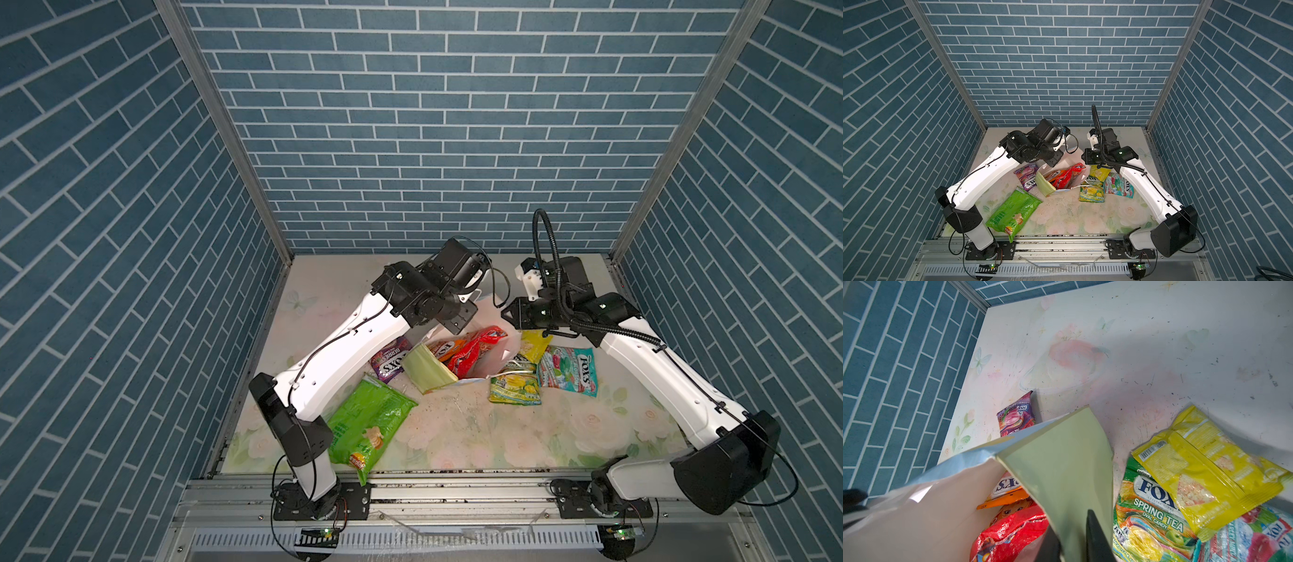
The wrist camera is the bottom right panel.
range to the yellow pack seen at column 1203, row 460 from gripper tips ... 9.1 inches
